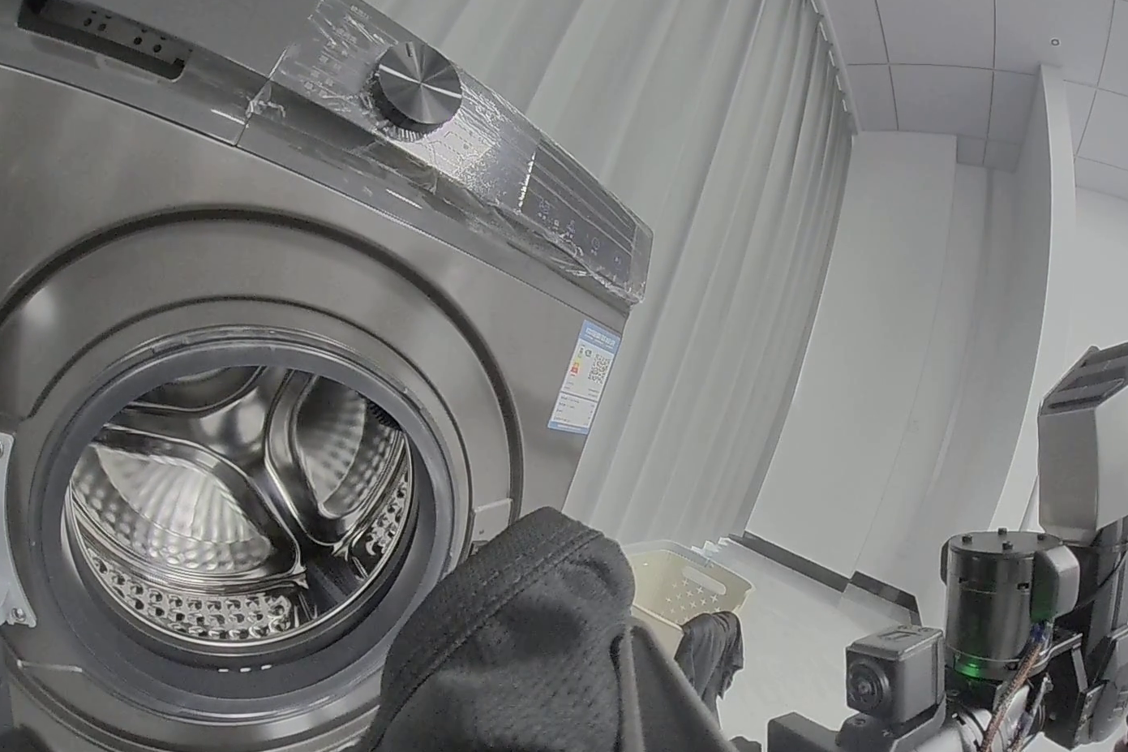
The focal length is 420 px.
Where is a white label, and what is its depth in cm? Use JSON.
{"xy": [597, 347], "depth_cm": 44.1}
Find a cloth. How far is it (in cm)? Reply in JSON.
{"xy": [710, 655], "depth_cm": 61.5}
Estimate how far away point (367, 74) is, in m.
0.202
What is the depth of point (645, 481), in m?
1.415
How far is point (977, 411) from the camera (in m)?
1.885
